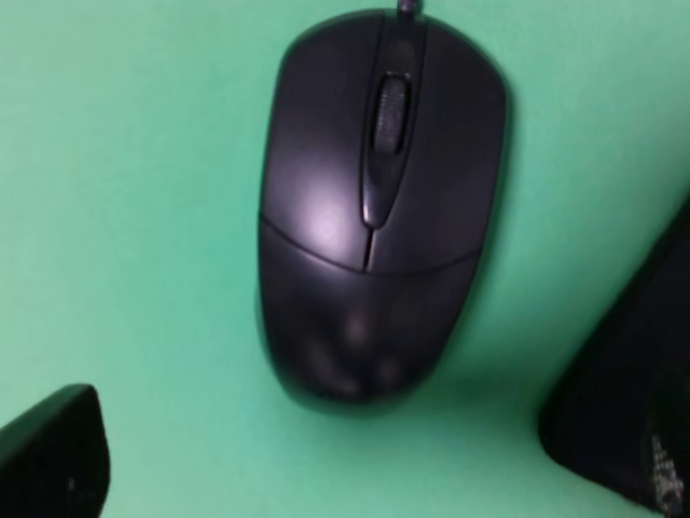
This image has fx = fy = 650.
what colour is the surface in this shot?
light green
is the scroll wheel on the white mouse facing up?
The mouse is black, not white, and its scroll wheel is facing up.
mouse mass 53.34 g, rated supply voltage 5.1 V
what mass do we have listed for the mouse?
The mouse's mass is listed as 53.34 g.
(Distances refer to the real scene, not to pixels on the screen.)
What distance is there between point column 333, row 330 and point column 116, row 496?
0.115 m
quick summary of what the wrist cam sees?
A black wired computer mouse on a green surface, with dark objects cut off at the lower left and right edges.
